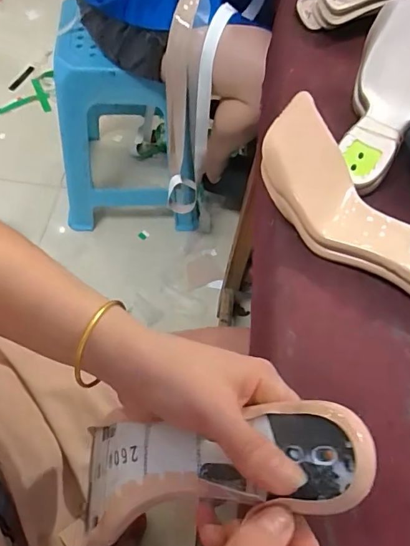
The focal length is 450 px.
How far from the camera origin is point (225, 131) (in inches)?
38.34

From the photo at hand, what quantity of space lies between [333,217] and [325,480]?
273 mm

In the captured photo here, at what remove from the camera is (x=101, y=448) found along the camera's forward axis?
0.29 metres

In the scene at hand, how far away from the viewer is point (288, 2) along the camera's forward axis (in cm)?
68.5

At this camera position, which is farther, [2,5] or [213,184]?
[2,5]

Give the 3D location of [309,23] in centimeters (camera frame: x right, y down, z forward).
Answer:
(14.3, -33.9, 65.4)

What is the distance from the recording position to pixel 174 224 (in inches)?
51.92

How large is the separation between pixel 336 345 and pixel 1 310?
0.28 metres

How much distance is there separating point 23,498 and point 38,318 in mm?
182

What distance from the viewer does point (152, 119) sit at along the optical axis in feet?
4.71

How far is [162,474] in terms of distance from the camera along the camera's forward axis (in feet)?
0.82

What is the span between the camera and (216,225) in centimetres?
140.0

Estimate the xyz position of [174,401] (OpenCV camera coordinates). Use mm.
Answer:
(-17, 69, 235)

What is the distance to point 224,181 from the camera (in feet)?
4.06

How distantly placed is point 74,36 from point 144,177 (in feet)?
1.60

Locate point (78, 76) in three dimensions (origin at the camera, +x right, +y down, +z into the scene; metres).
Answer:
(-0.270, -0.411, 0.985)

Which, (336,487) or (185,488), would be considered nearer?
(336,487)

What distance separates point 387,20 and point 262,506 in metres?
0.52

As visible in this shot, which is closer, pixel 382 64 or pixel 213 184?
pixel 382 64

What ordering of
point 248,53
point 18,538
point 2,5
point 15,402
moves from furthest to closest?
point 2,5, point 248,53, point 15,402, point 18,538

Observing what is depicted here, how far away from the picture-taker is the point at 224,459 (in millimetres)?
242

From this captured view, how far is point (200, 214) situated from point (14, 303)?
3.440ft

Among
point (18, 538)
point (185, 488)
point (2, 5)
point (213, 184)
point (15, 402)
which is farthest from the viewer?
point (2, 5)
